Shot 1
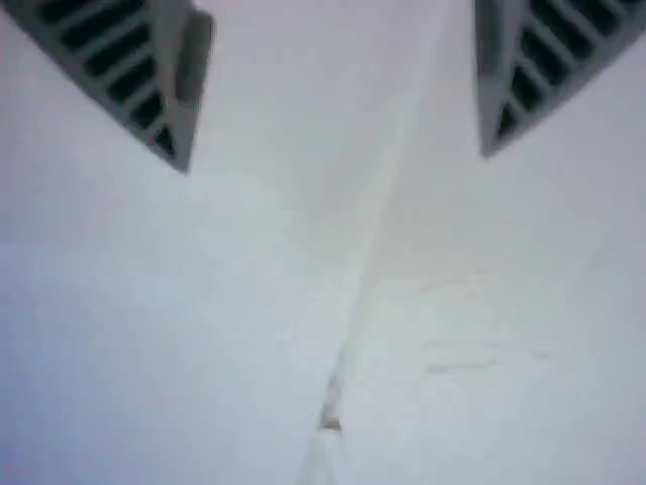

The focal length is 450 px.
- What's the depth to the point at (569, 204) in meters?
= 0.175
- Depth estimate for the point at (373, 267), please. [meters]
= 0.170
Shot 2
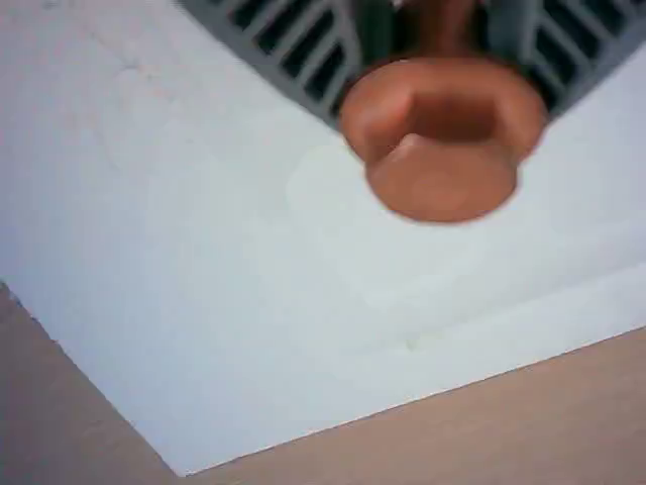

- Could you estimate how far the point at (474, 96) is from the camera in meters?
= 0.071
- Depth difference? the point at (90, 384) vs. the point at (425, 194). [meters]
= 0.145
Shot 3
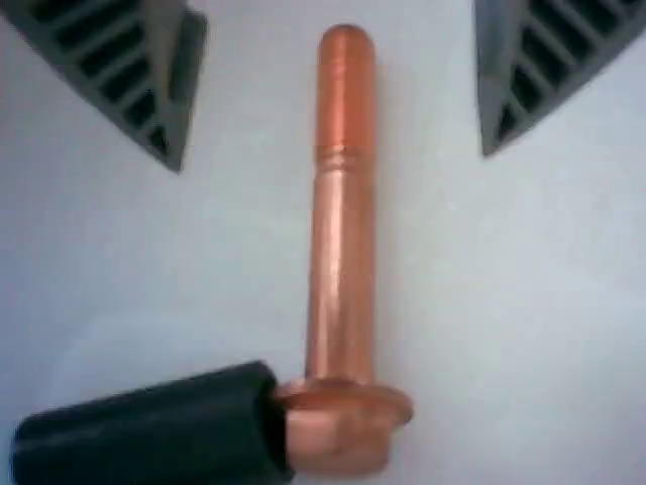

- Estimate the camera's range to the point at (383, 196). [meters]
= 0.168
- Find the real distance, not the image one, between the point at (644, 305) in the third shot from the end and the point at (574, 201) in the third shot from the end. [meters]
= 0.045
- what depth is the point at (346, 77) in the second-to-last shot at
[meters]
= 0.078
